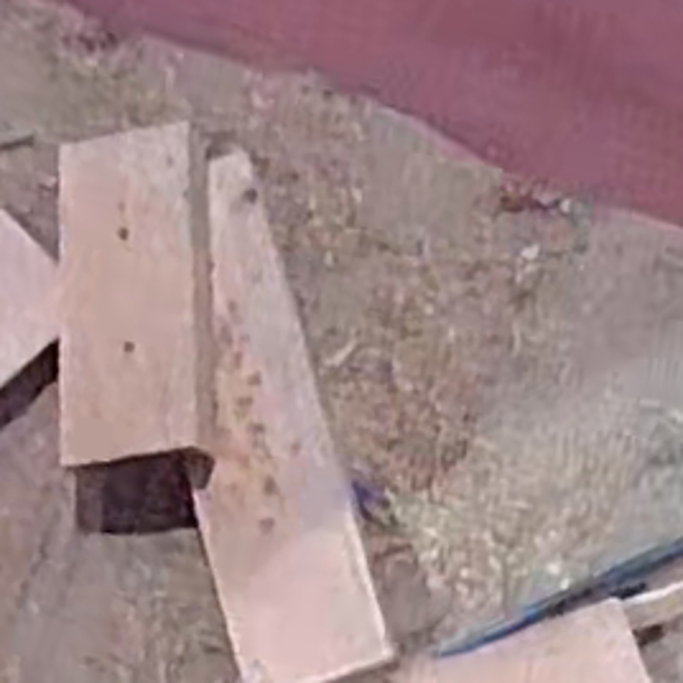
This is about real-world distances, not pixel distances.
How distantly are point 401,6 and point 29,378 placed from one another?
36.6cm

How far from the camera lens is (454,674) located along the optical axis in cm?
52.1

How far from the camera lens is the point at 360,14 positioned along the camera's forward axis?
0.774 feet

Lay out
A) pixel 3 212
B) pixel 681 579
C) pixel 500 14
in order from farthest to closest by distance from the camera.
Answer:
pixel 3 212 → pixel 681 579 → pixel 500 14

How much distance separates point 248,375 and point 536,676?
15.0 centimetres

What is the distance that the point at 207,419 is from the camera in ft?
1.842

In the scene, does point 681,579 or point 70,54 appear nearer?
point 681,579

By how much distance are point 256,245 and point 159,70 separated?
86 millimetres

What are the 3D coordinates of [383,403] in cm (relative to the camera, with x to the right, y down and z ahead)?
(1.6, 2.3, 57.2)

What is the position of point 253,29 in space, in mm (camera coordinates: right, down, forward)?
(-13, -47, 236)

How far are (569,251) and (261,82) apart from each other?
13.7cm

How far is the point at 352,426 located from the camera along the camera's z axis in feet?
1.866

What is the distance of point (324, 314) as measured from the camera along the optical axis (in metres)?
0.592

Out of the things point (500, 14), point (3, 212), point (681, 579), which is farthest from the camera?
point (3, 212)

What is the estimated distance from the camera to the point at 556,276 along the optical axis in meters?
0.589

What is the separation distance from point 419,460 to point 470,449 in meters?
0.019

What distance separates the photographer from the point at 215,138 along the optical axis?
0.611 meters

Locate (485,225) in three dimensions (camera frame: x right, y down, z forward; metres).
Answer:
(0.056, -0.045, 0.596)

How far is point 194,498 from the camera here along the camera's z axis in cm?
55.9

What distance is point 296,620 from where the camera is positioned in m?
0.527

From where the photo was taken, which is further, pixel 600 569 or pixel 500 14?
pixel 600 569

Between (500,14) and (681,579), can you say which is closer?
(500,14)

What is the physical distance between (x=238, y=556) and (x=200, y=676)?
1.73 inches
